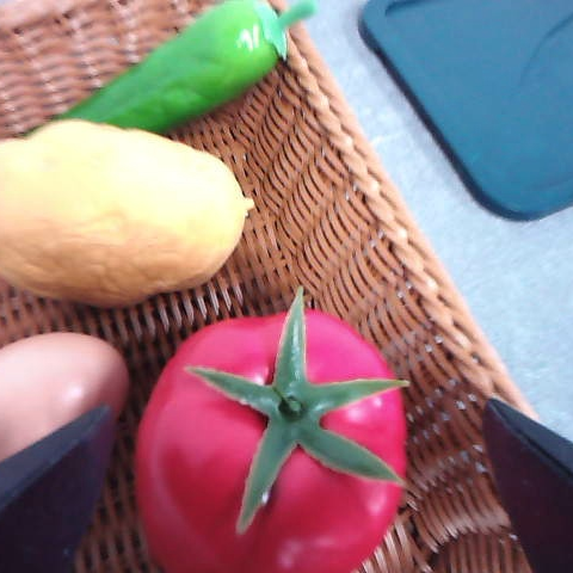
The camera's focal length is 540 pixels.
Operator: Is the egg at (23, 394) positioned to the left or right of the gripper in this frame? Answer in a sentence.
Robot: The side of the gripper that the egg at (23, 394) is on is the left.
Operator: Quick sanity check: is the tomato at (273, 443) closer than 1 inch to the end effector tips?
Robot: Yep
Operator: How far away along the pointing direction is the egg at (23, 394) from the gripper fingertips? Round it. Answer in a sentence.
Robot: The approach-axis offset between the TCP and the egg at (23, 394) is 4 centimetres.
